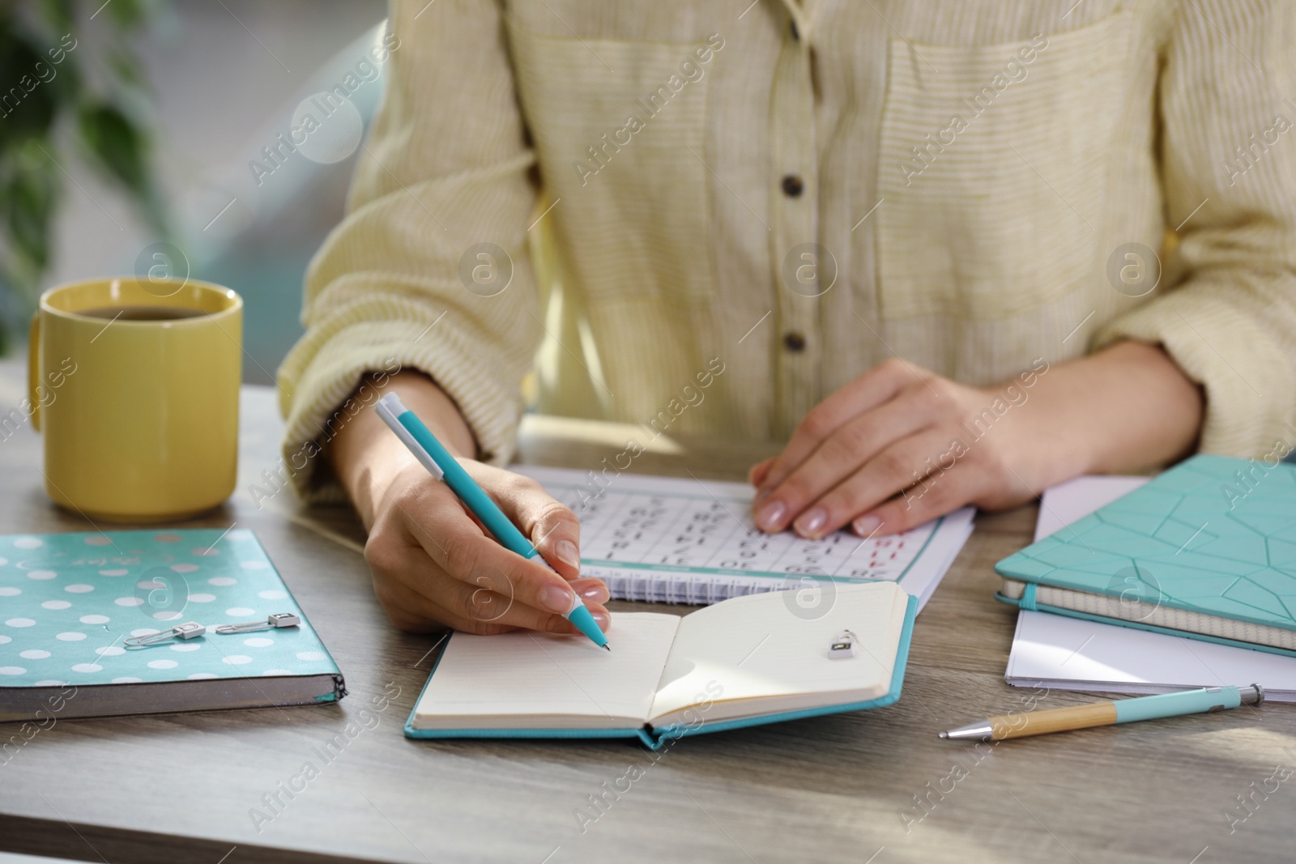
(1) From the camera's point of view, which is nearer: the yellow ceramic mug @ (138, 395) or the turquoise notebook cover @ (669, 729)?
Solution: The turquoise notebook cover
(2) Does the turquoise pen @ (1108, 712) lie beyond 900 millimeters of the camera? Answer yes or no.
Solution: No
(3) What distance is the calendar page @ (729, 540) from the camera at, in mm?
Solution: About 850 millimeters
(4) Give the depth of the surface at (1125, 236) relative to the camera. [mm]
Solution: About 1071 millimeters
